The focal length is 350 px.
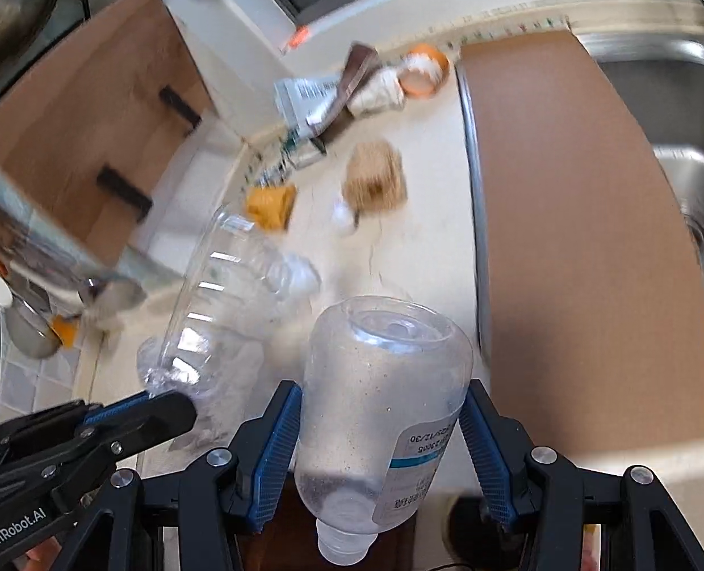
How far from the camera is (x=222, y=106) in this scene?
1.557 feet

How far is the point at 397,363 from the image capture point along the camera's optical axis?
0.10m

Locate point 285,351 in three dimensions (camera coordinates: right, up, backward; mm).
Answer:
(-63, -62, -326)

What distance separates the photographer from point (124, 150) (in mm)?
337

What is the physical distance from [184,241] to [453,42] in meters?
0.48

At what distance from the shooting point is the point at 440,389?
3.82 inches

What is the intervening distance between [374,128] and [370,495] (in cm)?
42.6

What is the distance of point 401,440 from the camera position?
9.7 centimetres

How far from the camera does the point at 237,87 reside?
0.44 m

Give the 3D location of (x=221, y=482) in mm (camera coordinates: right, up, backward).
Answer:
(-33, -48, -73)

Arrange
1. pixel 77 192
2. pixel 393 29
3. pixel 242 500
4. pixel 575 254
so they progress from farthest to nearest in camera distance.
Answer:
pixel 393 29 → pixel 77 192 → pixel 575 254 → pixel 242 500

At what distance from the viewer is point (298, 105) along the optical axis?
440 millimetres

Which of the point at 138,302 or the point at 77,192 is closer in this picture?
the point at 77,192

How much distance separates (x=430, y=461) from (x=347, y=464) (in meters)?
0.03

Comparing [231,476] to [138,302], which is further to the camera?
[138,302]

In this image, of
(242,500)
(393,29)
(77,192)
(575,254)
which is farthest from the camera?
(393,29)

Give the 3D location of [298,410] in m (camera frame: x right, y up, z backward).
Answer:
(-0.019, -0.042, -0.114)

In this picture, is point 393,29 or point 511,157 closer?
point 511,157

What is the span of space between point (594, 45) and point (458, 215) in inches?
14.27

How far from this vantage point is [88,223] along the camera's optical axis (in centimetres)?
30.4

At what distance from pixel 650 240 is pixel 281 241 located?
0.38 metres

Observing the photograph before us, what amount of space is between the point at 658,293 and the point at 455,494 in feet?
0.59

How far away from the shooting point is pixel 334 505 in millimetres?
107
